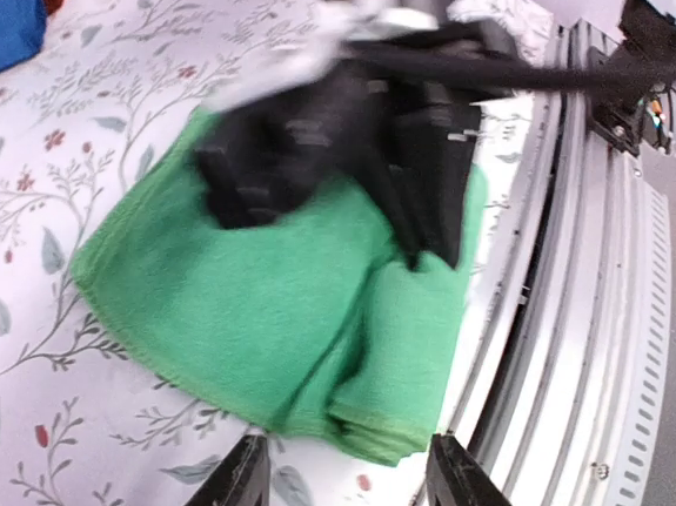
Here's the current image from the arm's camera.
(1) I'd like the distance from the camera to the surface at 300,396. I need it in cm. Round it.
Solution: About 16 centimeters.
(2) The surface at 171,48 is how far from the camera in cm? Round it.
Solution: About 26 centimeters.
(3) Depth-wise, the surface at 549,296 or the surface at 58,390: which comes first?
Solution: The surface at 58,390.
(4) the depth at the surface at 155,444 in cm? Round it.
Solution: About 15 centimeters.
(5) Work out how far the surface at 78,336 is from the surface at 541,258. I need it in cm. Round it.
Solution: About 29 centimeters.
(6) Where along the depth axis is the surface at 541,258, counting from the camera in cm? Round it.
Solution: About 26 centimeters.
